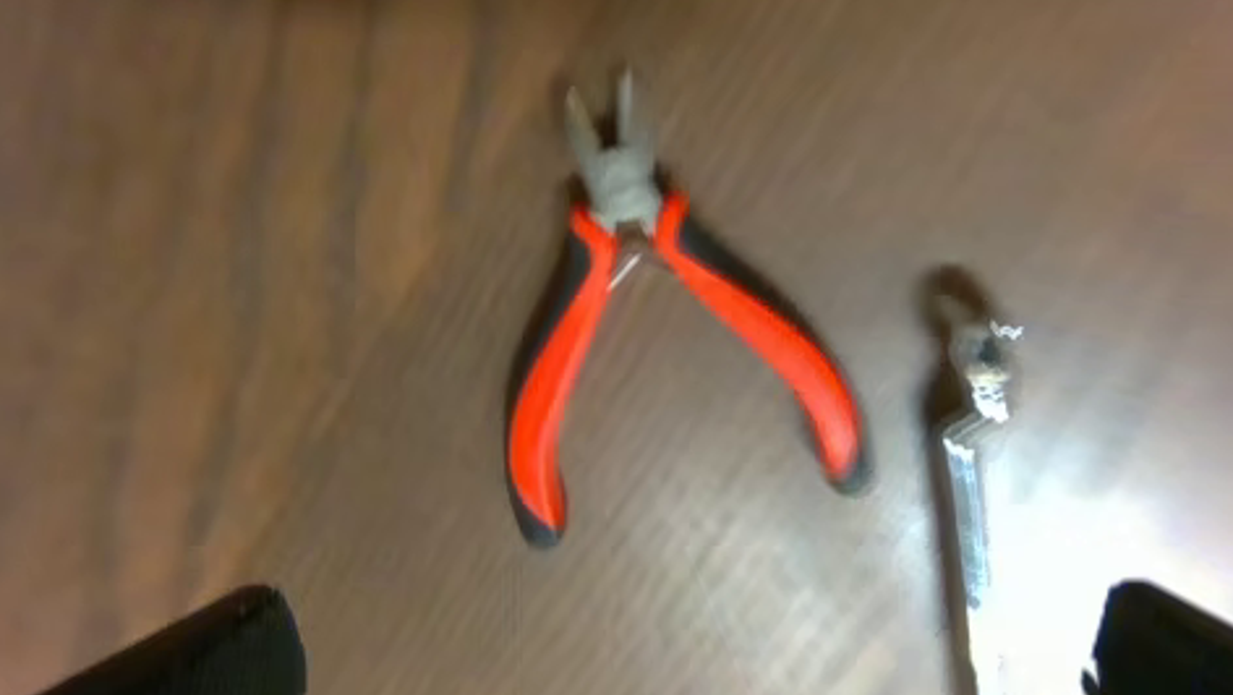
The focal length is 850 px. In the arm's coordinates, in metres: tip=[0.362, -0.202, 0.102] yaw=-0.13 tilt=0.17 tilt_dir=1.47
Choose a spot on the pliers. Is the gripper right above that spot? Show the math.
Pliers: at (633, 207)
Where the gripper would land: (686, 373)
Offset right in the image ≈ -0.011 m
Offset up in the image ≈ 0.040 m
Image right, in the arm's axes = (cos(yaw), sin(yaw)) = (cos(-0.13), sin(-0.13)) = (0.992, -0.130)
Image up, in the arm's axes = (-sin(yaw), cos(yaw)) = (0.130, 0.992)
Move = offset right × image right + offset up × image up = -0.011 × (0.992, -0.130) + 0.040 × (0.130, 0.992) = (-0.006, 0.041) m
New position = tip + move = (0.362, -0.202) + (-0.006, 0.041) = (0.356, -0.161) m
Distance to move = √((-0.006)² + 0.041²) = 0.041 m
Lined up (within 0.02 m)? 0.041 ≥ 0.02, so no
